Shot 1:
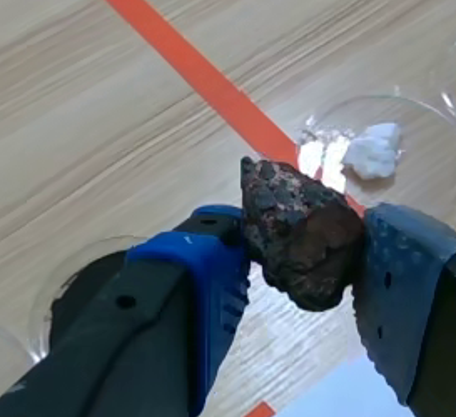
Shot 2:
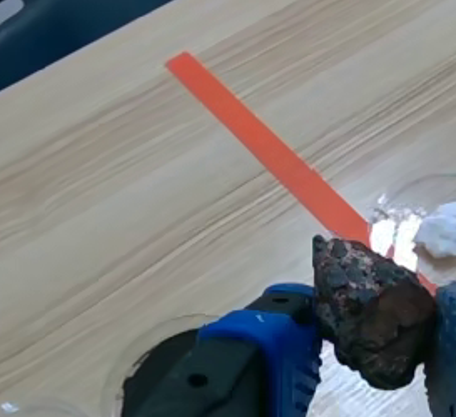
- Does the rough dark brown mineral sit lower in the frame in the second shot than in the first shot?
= yes
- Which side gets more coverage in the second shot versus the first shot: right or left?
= left
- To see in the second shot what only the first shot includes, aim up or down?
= down
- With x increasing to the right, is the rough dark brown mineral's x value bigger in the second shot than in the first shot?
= yes
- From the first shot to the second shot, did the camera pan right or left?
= left
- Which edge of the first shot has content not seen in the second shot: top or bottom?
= bottom
